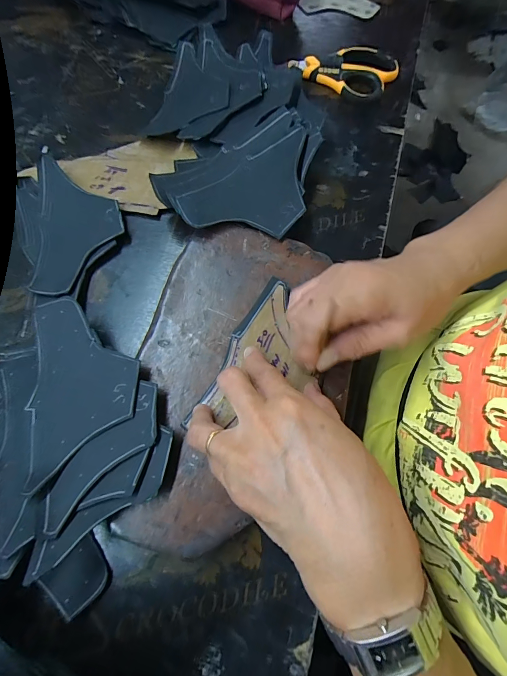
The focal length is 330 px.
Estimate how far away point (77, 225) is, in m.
0.316
